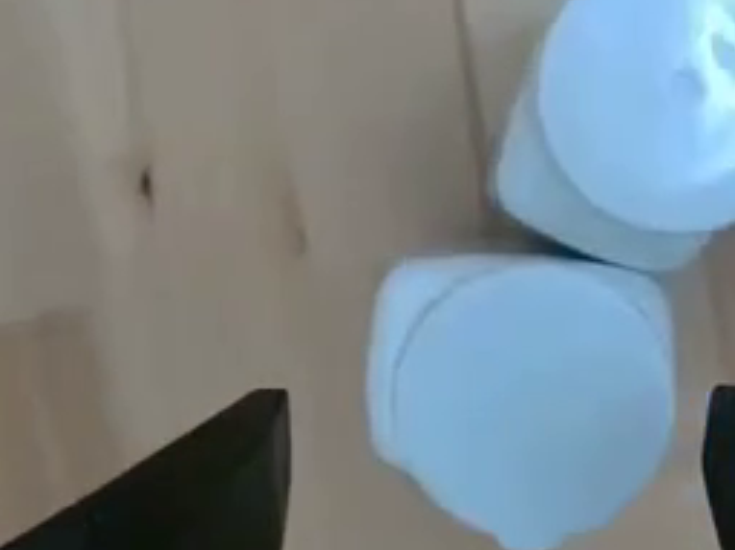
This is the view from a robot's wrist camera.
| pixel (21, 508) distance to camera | 22.2 centimeters |
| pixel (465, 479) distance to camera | 12.4 centimeters |
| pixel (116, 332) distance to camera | 21.7 centimeters |
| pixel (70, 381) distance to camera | 21.9 centimeters |
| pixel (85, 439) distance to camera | 22.0 centimeters |
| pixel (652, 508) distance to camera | 21.0 centimeters |
